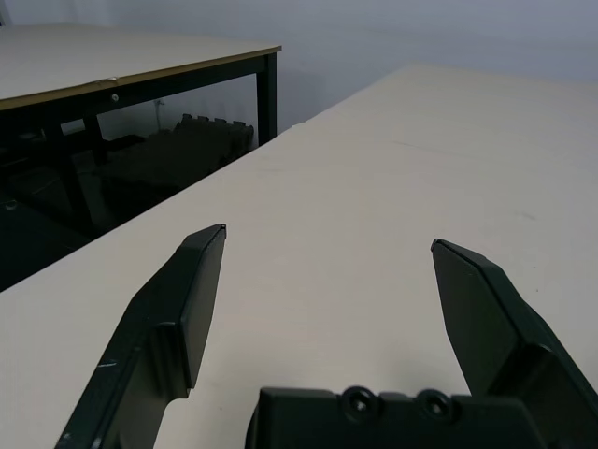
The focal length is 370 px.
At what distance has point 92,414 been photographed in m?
0.059

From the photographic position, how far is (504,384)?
0.084m

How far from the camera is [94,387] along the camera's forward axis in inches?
2.48

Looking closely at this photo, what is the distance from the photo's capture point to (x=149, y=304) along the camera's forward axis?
8.1cm

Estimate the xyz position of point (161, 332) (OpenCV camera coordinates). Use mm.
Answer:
(-29, 22, 77)

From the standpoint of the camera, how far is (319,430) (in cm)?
5.6

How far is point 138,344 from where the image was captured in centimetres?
7.1

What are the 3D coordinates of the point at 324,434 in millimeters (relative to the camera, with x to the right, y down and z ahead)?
(4, 32, 56)

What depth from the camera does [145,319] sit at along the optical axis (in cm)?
7.7

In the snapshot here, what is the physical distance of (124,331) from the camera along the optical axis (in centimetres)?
7.4

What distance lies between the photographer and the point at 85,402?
0.061 metres

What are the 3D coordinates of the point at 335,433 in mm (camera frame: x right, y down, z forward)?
(6, 31, 56)
